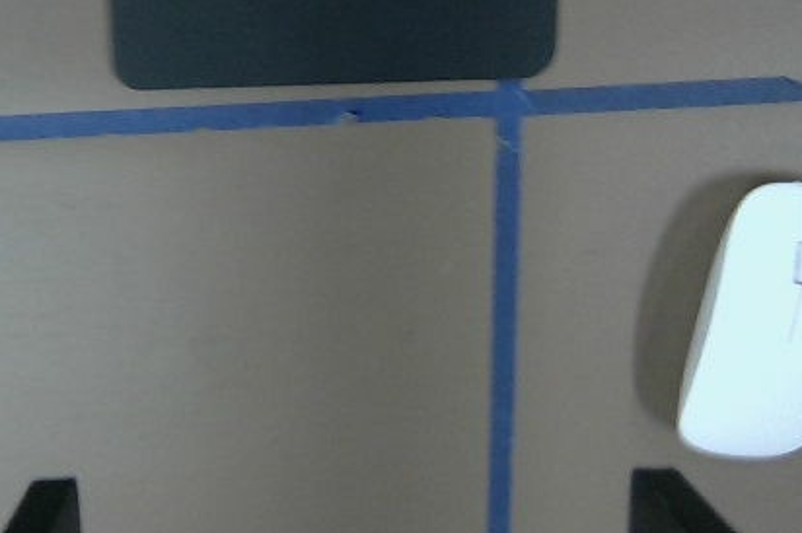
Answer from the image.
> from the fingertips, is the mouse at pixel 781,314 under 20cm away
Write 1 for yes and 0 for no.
0
